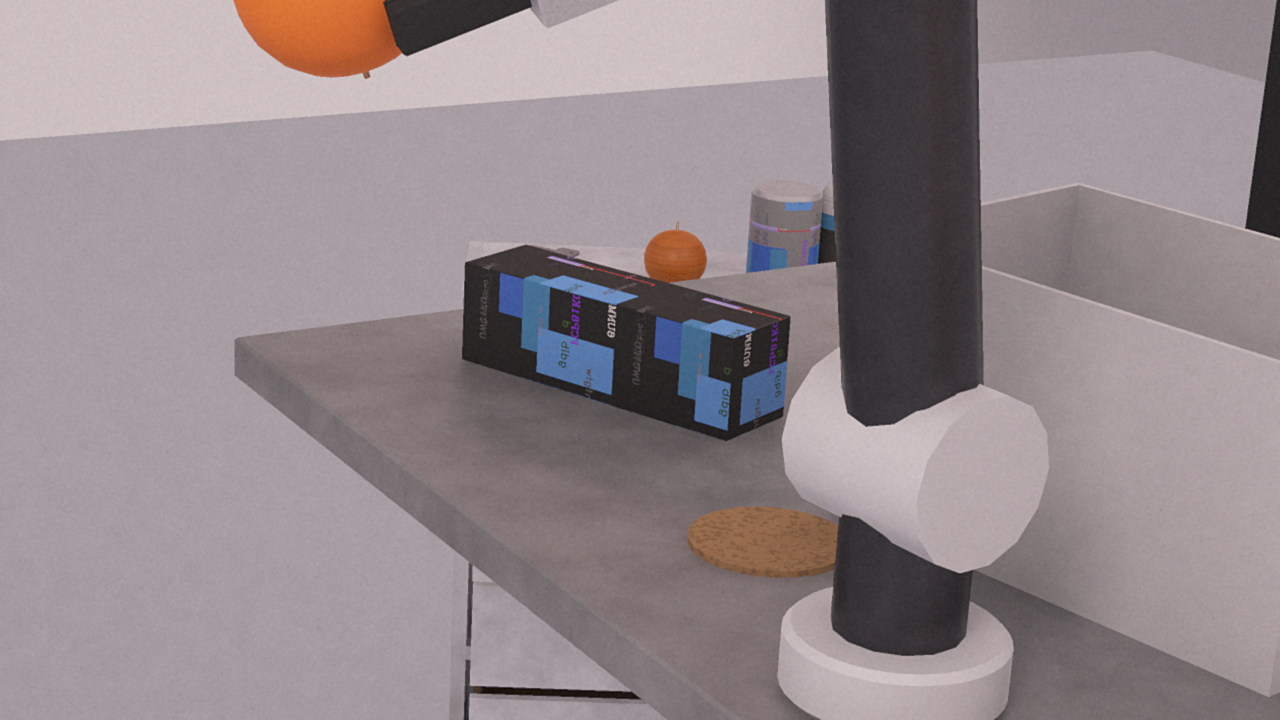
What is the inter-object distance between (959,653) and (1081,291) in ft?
1.336

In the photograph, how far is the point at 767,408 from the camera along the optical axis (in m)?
1.534

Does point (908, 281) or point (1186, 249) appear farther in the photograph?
point (1186, 249)

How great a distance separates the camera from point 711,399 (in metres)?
1.504

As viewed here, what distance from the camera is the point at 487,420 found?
1.518 metres

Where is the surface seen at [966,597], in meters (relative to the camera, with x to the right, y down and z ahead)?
(0.157, 0.114, 1.155)

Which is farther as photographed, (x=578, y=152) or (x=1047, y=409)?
(x=578, y=152)

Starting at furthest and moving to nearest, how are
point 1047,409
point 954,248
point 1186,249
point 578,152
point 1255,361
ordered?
point 578,152, point 1186,249, point 1047,409, point 1255,361, point 954,248

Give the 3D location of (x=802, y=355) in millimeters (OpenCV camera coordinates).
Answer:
(113, -3, 1675)

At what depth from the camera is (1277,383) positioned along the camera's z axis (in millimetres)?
1164

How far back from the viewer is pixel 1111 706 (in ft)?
3.877

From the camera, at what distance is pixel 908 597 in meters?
1.133

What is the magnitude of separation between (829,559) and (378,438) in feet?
1.022

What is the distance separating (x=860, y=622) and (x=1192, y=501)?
194 millimetres

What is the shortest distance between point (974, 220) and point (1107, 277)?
419 millimetres

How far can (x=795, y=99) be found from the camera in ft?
21.583

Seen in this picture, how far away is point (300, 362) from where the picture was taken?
1605 millimetres
